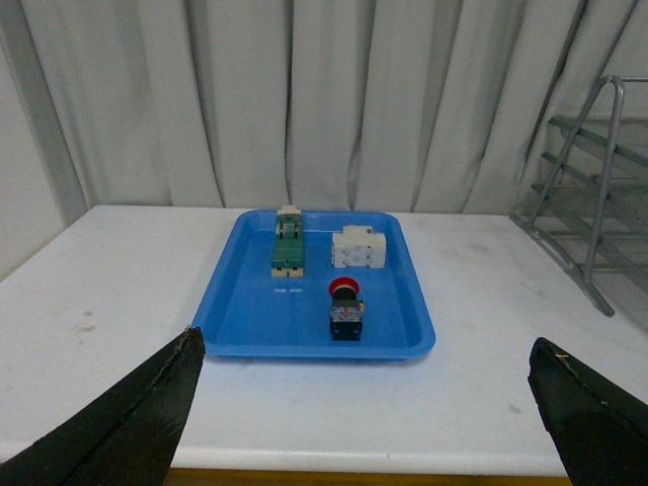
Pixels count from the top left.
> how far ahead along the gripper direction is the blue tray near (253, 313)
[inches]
12.4 in
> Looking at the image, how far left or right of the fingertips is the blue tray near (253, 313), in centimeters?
9.4 cm to the left
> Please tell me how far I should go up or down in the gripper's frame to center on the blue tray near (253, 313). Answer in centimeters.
24.8 cm down
